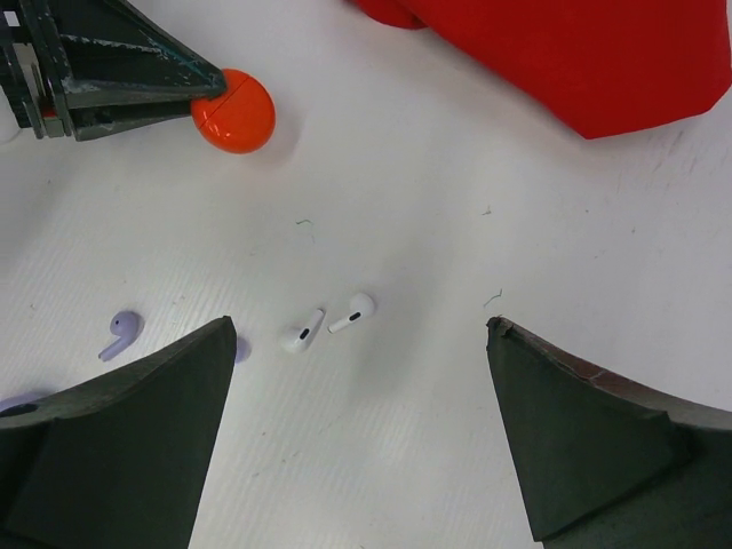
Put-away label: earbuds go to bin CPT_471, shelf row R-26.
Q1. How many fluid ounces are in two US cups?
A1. 16 fluid ounces

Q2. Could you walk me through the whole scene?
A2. A pale surface is seen past two dark gripper fingers at the bottom left and bottom right. Two white earbuds lie near the middle, with a lilac earbud to the left and more lilac items partly hidden by the left finger. At the top, a dark jaw-like tool touches a shiny orange ball on the left, and a bright red item that looks like cloth lies on the right.

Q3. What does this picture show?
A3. It shows a robot gripper's view of a pale surface with white and lilac earbuds, a red cloth-like item, and an orange ball at the tip of another dark tool.

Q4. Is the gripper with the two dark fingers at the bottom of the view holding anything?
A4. No, its two fingers are open with nothing gripped between them.

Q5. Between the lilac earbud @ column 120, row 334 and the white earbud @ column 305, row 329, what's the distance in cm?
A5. 11.3

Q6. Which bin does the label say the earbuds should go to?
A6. Bin CPT_471

